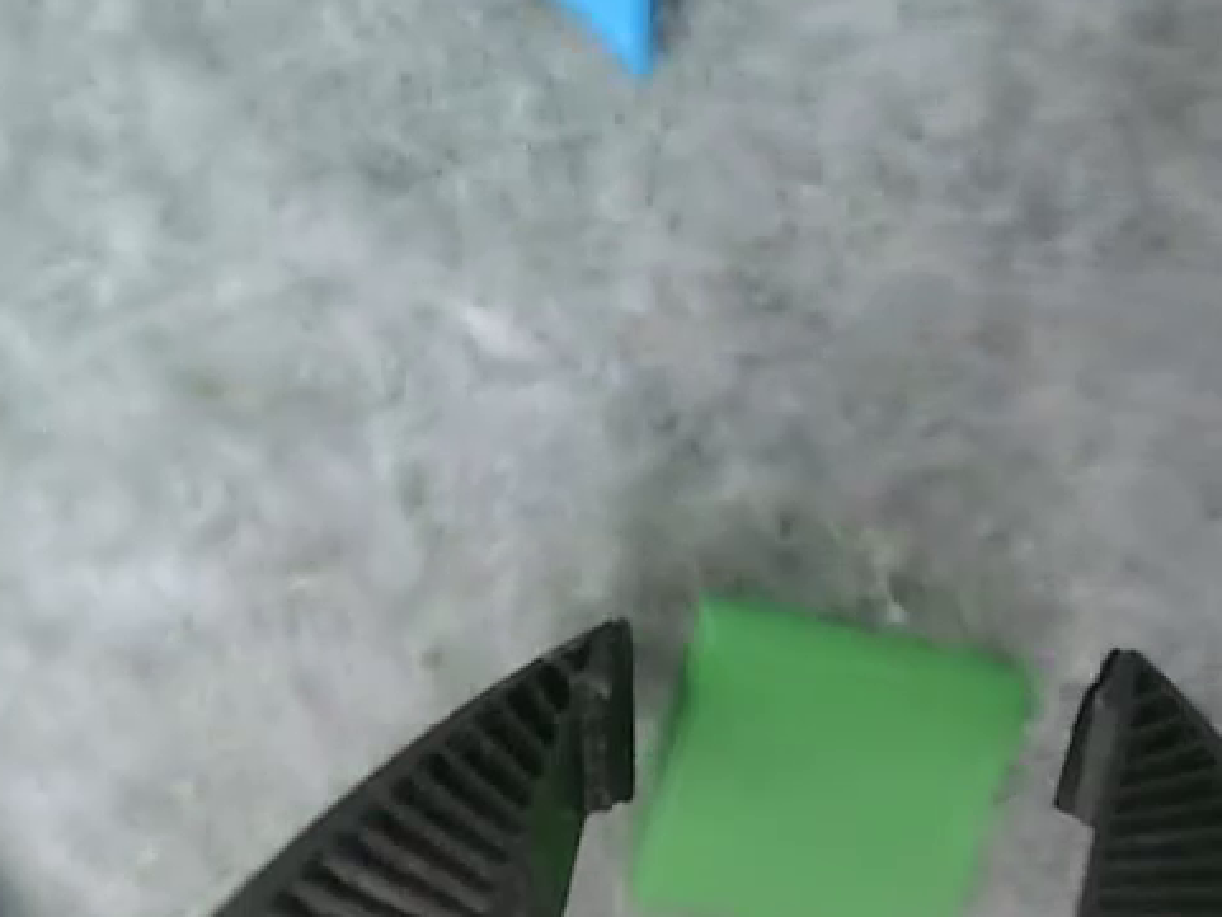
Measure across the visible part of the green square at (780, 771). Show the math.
Physical size ≈ 3.5 cm
Edges: (664, 743), (988, 822)
Size in the image = √((988 − 664)² + (822 − 743)²) = 333 px
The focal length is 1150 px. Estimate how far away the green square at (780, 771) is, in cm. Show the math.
Distance = focal length × physical size ÷ size in the image = 1150 × 3.5 ÷ 333 = 12.1 cm
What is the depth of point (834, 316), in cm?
11.3
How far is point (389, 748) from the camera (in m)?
0.13
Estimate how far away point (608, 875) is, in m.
0.13
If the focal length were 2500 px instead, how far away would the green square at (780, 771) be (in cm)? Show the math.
Distance = focal length × physical size ÷ size in the image = 2500 × 3.5 ÷ 333 = 26.3 cm
